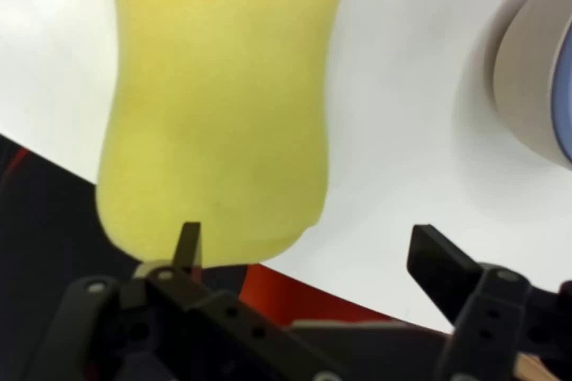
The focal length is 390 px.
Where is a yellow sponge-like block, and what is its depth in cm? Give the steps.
Position in the image: (215, 157)
Edge pixels: (110, 123), (325, 136)
Apparent span = sqrt((325 - 110)^2 + (136 - 123)^2) = 215 px
True span: about 10.8 cm
Distance = focal length * true span / apparent span = 390 * 10.8 / 215 = 19.6 cm
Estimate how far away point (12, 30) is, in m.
0.21
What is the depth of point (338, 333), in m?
0.09
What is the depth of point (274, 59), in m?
0.18
